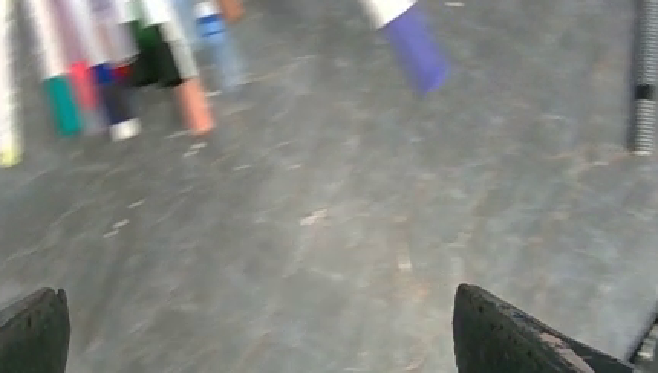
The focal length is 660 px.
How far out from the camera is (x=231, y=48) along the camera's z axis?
37.4 centimetres

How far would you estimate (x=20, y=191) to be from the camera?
33.6 cm

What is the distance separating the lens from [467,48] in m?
0.426

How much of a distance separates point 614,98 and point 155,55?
0.296 m

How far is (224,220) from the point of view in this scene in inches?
14.37

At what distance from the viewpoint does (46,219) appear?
337mm

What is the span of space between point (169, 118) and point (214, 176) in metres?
0.041

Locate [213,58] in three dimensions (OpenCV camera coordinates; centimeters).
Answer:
(-6.6, -7.2, 37.2)

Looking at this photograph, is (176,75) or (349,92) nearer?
(176,75)

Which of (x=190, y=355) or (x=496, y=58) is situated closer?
(x=190, y=355)

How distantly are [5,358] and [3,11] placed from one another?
11.44 inches

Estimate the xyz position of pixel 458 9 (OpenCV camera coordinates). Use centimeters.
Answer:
(7.9, -11.0, 42.8)

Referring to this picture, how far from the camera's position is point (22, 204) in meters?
0.335

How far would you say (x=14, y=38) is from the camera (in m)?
0.344

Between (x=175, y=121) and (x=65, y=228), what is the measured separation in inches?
3.30

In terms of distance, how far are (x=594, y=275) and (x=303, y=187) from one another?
0.638 feet

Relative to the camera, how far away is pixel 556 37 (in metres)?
0.446

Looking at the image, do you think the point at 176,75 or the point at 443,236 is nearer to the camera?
the point at 176,75

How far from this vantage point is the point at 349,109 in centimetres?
39.7

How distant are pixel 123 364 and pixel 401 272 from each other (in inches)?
6.52

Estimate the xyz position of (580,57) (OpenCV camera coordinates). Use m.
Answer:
(0.162, -0.083, 0.449)

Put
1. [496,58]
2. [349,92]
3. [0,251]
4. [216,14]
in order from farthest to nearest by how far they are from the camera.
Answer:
[496,58]
[349,92]
[216,14]
[0,251]

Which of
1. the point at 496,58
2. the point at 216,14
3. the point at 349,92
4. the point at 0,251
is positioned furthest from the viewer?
the point at 496,58
